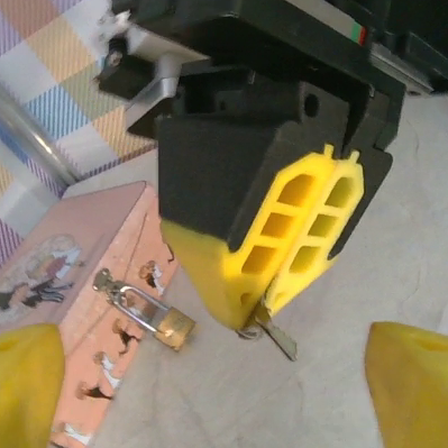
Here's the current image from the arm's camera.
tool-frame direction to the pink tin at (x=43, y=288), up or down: down
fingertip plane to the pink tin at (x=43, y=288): 0.258 metres
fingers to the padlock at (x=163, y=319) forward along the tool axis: 0.222 metres
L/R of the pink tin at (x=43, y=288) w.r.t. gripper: left
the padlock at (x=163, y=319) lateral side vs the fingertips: left
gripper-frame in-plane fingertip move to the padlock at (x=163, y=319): left by 0.041 metres, down by 0.201 metres
